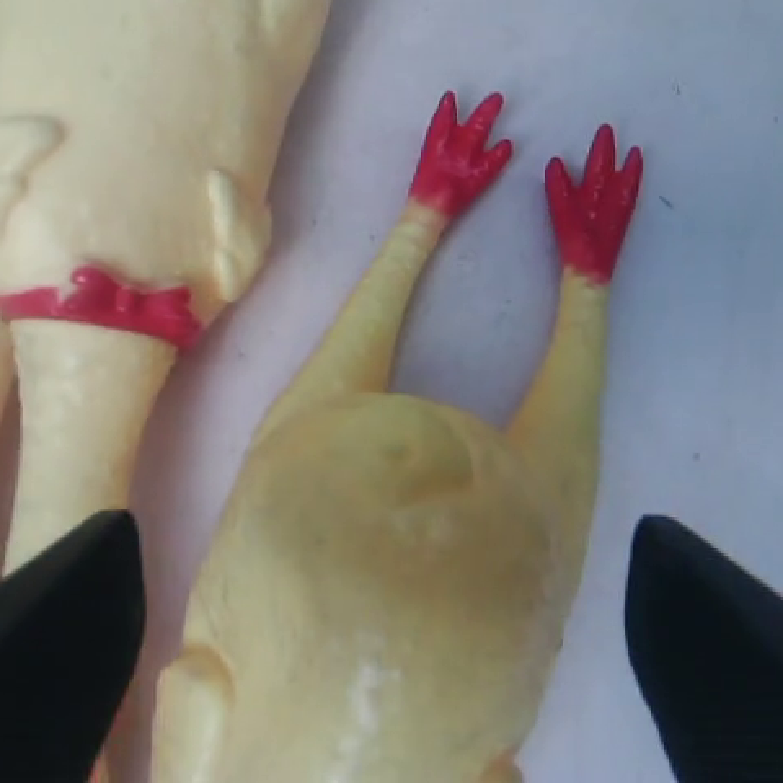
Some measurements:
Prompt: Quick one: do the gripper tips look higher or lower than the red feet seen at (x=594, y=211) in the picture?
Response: Lower.

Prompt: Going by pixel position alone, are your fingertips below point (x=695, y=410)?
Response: Yes.

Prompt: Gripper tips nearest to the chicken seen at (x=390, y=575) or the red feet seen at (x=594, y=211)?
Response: The chicken.

